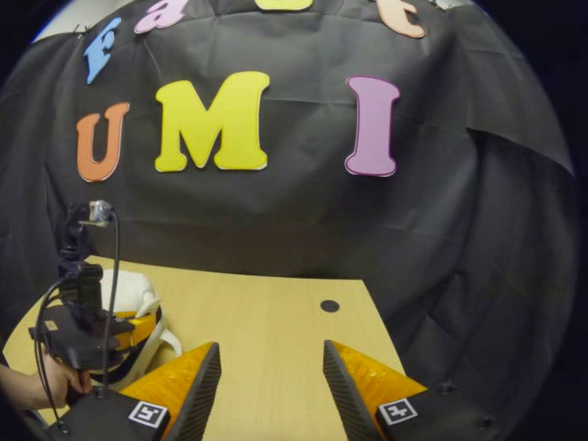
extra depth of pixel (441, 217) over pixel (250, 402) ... 420 millimetres.
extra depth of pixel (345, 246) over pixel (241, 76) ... 165 millimetres.
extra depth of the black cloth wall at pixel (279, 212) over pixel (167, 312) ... 169 millimetres.
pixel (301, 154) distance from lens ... 748 millimetres.
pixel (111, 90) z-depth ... 654 millimetres.
